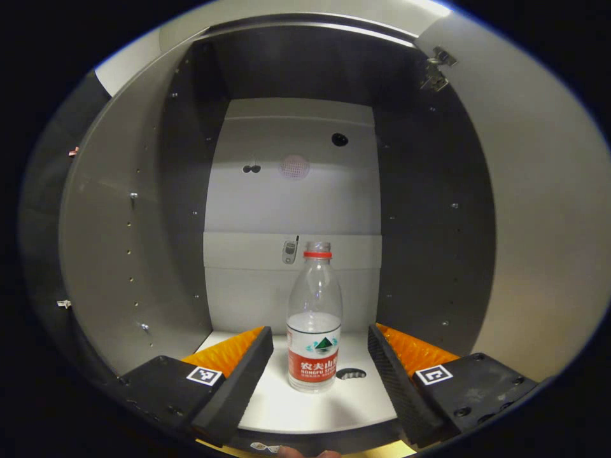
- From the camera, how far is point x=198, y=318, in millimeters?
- 306 millimeters
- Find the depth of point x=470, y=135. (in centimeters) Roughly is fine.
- 14 centimeters
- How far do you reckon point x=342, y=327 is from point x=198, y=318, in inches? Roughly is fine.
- 12 inches
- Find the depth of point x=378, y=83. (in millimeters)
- 310 millimeters
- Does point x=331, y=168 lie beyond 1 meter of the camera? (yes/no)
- no
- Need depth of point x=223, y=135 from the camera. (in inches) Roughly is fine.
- 15 inches
